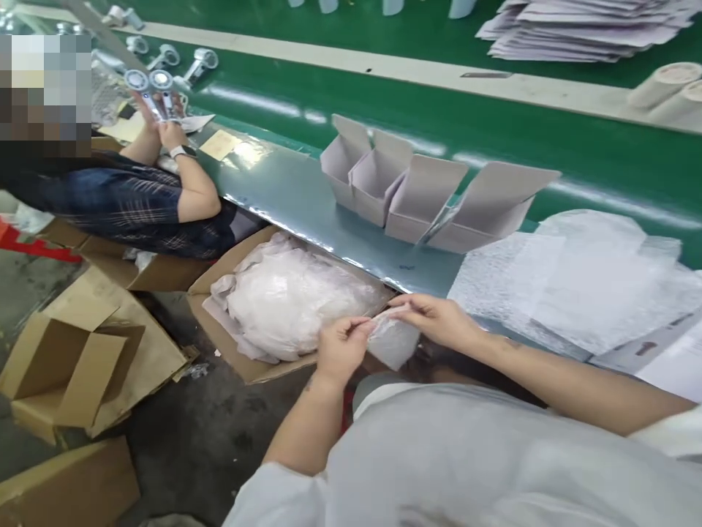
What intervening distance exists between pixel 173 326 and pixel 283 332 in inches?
58.10

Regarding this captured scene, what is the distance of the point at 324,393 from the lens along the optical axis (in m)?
0.302

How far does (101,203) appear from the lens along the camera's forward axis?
39.4 cm

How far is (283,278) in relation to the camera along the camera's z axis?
693 millimetres

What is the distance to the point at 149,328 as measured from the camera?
1.210 m

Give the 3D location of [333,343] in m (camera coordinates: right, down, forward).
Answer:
(-0.026, 0.147, 0.322)

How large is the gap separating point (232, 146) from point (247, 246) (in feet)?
1.367

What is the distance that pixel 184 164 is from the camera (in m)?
0.565

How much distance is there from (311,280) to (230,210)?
465 mm

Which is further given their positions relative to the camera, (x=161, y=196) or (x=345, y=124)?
(x=161, y=196)

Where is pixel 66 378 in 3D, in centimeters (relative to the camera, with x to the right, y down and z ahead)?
(-146.9, 80.1, 88.2)

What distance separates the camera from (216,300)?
2.459 ft

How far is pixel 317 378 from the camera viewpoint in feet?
1.012

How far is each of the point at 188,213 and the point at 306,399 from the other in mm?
619

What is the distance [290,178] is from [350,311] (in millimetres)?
1273

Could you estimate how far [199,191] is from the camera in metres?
0.568

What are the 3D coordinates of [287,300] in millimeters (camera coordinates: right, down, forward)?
(-195, 151, 677)

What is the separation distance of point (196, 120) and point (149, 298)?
168.1 centimetres

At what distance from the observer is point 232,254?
0.682m
